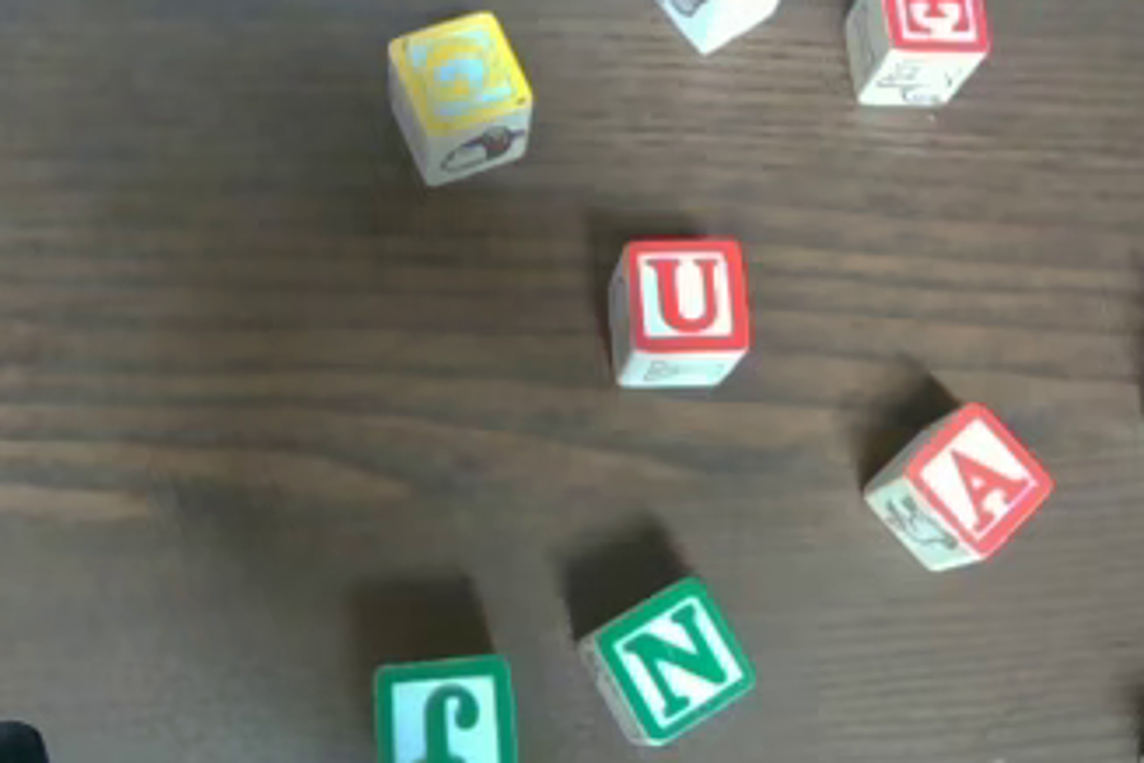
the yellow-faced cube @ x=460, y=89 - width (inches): 1.4
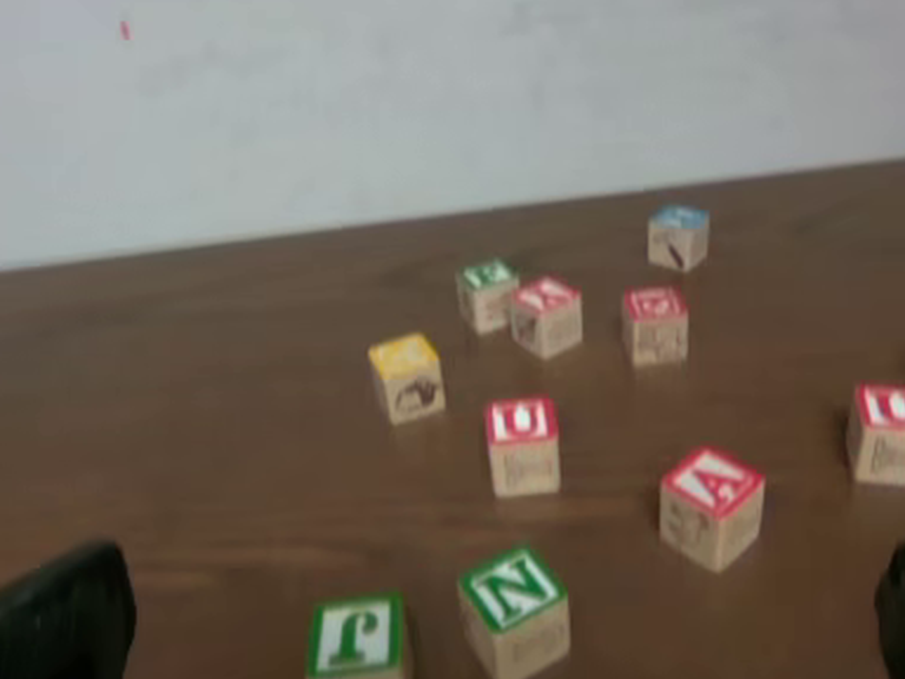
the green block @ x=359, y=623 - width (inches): 1.2
